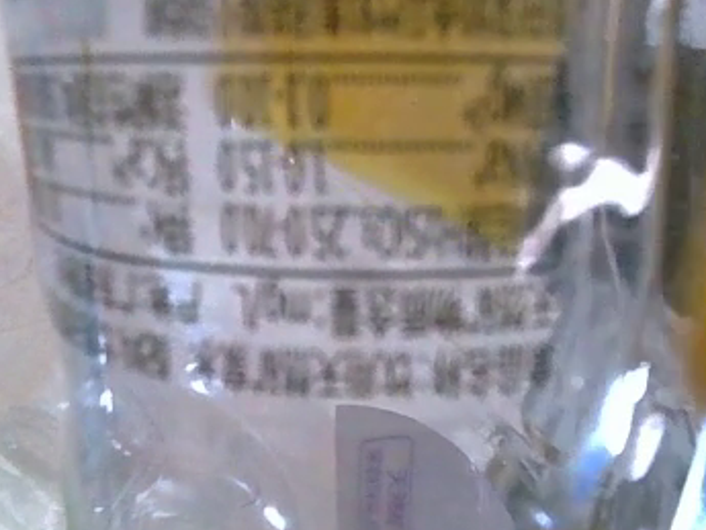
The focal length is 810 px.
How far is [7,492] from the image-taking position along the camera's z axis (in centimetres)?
30.6

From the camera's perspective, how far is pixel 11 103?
0.386 meters

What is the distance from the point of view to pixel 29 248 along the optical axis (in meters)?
0.358

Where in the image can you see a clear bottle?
[371,207]

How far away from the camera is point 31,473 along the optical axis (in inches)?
12.38

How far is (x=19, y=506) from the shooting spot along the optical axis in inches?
12.04
